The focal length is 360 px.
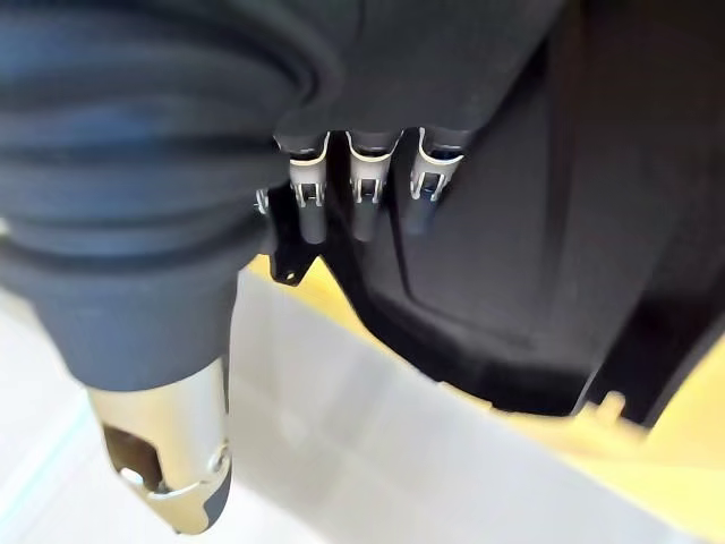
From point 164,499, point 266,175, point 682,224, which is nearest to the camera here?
point 266,175

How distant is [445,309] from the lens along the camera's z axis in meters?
0.190

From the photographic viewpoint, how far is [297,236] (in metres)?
0.179

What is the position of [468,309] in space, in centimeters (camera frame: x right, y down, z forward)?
(6.4, 1.1, 18.5)

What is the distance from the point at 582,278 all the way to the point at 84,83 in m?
0.185

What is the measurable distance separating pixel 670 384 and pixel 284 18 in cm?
20.5

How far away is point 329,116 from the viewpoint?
78 mm

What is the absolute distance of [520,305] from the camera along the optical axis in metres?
0.172

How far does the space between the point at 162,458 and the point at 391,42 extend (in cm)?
9.9

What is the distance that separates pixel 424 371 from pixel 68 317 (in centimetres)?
20.0

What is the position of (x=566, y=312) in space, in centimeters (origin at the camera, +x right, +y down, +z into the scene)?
(10.3, 1.1, 16.7)

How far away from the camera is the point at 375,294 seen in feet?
0.665

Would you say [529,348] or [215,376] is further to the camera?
[529,348]

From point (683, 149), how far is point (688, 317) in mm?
70

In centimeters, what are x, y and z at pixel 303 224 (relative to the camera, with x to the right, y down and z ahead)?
(-1.8, -2.7, 15.0)

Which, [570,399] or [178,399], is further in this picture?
[570,399]

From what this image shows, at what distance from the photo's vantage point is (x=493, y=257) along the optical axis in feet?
0.554

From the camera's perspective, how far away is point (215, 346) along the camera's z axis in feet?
0.257

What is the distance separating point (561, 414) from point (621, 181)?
0.422 feet

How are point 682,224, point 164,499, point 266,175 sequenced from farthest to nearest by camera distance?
point 682,224 > point 164,499 > point 266,175

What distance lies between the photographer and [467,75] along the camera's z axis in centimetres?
7.4

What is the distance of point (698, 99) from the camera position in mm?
119

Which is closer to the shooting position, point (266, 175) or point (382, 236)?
point (266, 175)
